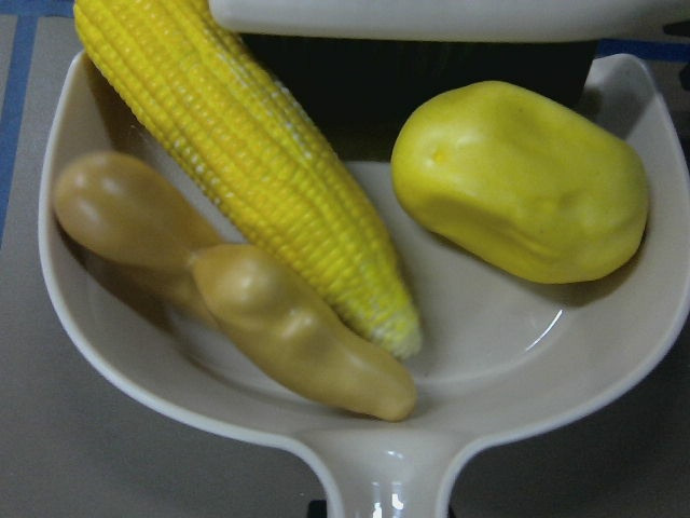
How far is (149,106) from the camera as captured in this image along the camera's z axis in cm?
17.8

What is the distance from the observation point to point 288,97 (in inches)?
7.09

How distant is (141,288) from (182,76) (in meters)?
0.08

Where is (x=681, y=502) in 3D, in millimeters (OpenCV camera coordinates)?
(146, 104, 215)

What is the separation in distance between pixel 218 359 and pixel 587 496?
0.17 meters

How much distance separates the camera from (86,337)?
0.500 ft

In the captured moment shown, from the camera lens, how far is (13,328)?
22.2cm

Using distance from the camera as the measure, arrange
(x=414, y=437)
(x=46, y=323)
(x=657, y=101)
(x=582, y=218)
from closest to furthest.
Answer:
(x=414, y=437), (x=582, y=218), (x=657, y=101), (x=46, y=323)

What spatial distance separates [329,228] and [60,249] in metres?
0.09

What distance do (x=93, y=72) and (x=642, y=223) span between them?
0.720 ft

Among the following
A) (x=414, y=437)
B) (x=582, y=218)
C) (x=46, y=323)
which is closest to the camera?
(x=414, y=437)

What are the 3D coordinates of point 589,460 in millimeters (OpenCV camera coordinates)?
(106, 86, 217)

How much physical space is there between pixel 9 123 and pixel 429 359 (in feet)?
0.73

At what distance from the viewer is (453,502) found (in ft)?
0.70

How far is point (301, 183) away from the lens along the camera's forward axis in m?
0.17

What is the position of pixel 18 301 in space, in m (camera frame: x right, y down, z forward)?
(-0.146, 0.018, 0.224)

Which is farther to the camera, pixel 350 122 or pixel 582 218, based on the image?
pixel 350 122

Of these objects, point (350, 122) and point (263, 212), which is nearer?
point (263, 212)

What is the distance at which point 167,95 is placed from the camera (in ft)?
0.57

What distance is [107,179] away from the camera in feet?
0.53

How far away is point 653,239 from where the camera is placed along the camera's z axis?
0.597 ft

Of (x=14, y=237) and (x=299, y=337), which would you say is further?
(x=14, y=237)

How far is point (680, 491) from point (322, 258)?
0.19 meters
